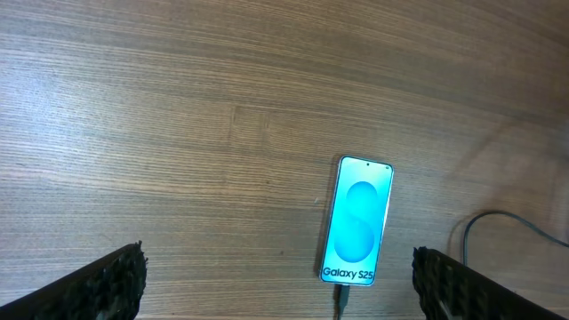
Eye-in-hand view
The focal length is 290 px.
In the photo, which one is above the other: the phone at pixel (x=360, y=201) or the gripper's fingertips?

the phone at pixel (x=360, y=201)

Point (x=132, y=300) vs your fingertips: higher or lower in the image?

lower

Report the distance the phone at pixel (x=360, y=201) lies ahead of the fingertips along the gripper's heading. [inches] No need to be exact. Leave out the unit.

8

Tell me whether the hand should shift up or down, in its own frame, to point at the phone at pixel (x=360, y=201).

down

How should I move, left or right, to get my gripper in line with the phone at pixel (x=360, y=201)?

right

